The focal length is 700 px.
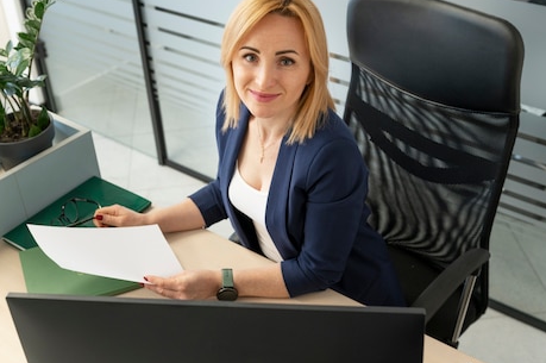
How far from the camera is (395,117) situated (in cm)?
180

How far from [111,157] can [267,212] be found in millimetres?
2056

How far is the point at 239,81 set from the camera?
1518 millimetres

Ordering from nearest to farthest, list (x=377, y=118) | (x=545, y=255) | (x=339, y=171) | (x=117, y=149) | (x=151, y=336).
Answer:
1. (x=151, y=336)
2. (x=339, y=171)
3. (x=377, y=118)
4. (x=545, y=255)
5. (x=117, y=149)

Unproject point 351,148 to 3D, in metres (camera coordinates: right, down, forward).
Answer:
(0.17, -0.07, 1.53)

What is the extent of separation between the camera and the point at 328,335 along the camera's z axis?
2.69 feet

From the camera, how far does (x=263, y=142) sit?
165 cm

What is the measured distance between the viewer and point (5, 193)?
1691 mm

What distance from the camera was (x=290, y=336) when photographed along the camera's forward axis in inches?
32.5

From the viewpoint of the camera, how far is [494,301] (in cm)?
257

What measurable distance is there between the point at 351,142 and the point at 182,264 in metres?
0.48

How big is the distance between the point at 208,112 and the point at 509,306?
57.7 inches

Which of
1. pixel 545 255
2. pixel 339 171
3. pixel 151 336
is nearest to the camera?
pixel 151 336

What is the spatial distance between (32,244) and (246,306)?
1.03 meters

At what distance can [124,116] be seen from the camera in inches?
138

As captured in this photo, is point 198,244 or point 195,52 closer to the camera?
point 198,244

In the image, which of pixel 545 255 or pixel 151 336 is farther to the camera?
pixel 545 255

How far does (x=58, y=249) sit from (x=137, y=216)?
26 centimetres

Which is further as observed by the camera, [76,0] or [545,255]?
[76,0]

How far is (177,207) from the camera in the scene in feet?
5.66

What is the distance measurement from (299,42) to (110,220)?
0.62m

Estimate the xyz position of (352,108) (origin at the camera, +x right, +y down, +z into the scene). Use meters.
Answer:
(0.22, -0.20, 1.91)

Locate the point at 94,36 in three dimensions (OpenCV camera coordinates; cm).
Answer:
(-87, -70, 333)
